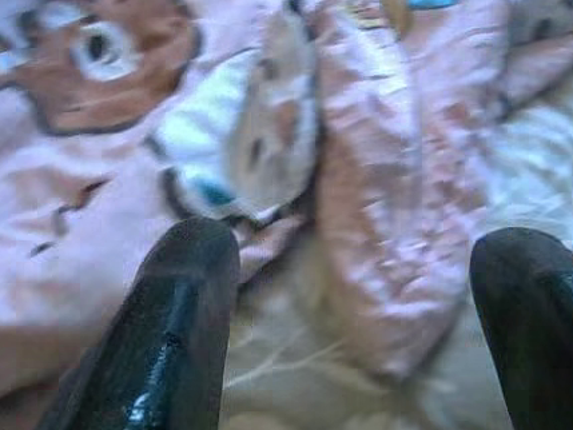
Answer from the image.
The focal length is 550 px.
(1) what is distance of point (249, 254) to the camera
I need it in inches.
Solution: Looks like 12.5 in.
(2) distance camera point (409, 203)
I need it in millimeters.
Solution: It's about 331 mm away.
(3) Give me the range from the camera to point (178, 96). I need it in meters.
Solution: 0.396 m from the camera.
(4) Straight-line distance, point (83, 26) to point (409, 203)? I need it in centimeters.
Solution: Roughly 31.6 cm.
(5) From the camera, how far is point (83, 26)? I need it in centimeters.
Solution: It's about 45.7 cm away.
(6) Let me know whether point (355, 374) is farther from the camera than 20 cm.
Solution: Yes.
